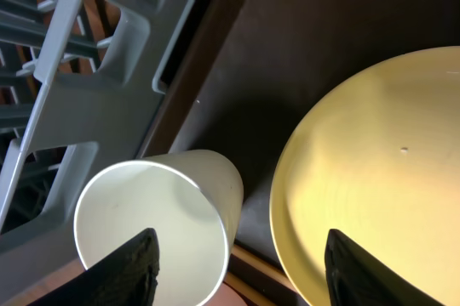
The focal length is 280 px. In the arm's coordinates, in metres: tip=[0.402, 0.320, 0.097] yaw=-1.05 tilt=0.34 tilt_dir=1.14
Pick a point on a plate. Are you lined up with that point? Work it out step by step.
Plate: at (395, 169)
Going straight down, the gripper lands at: (268, 180)
Error right in the picture ≈ 0.080 m
Error up in the picture ≈ 0.012 m
Picture right, in the arm's axes = (cos(yaw), sin(yaw)) = (cos(-1.05), sin(-1.05)) = (0.498, -0.867)
Picture up, in the arm's axes = (-sin(yaw), cos(yaw)) = (0.867, 0.498)
Move = error right × picture right + error up × picture up = 0.080 × (0.498, -0.867) + 0.012 × (0.867, 0.498) = (0.050, -0.063) m
Goal = tip + move = (0.402, 0.320) + (0.050, -0.063) = (0.452, 0.257) m
Length of the move = √(0.050² + (-0.063)²) = 0.080 m
Lined up (within 0.02 m)? 0.080 ≥ 0.02, so no
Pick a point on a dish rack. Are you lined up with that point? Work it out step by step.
Dish rack: at (90, 115)
Going straight down, the gripper lands at: (268, 180)
Error right in the picture ≈ -0.082 m
Error up in the picture ≈ 0.046 m
Picture right, in the arm's axes = (cos(yaw), sin(yaw)) = (cos(-1.05), sin(-1.05)) = (0.498, -0.867)
Picture up, in the arm's axes = (-sin(yaw), cos(yaw)) = (0.867, 0.498)
Move = error right × picture right + error up × picture up = -0.082 × (0.498, -0.867) + 0.046 × (0.867, 0.498) = (-0.001, 0.094) m
Goal = tip + move = (0.402, 0.320) + (-0.001, 0.094) = (0.401, 0.414) m
Length of the move = √((-0.001)² + 0.094²) = 0.094 m
Lined up (within 0.02 m)? 0.094 ≥ 0.02, so no
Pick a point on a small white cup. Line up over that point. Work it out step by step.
Small white cup: at (171, 192)
Going straight down, the gripper lands at: (268, 180)
Error right in the picture ≈ -0.067 m
Error up in the picture ≈ -0.009 m
Picture right, in the arm's axes = (cos(yaw), sin(yaw)) = (cos(-1.05), sin(-1.05)) = (0.498, -0.867)
Picture up, in the arm's axes = (-sin(yaw), cos(yaw)) = (0.867, 0.498)
Move = error right × picture right + error up × picture up = -0.067 × (0.498, -0.867) + (-0.009) × (0.867, 0.498) = (-0.041, 0.054) m
Goal = tip + move = (0.402, 0.320) + (-0.041, 0.054) = (0.361, 0.374) m
Length of the move = √((-0.041)² + 0.054²) = 0.068 m
Lined up already (within 0.02 m)? 0.068 ≥ 0.02, so no
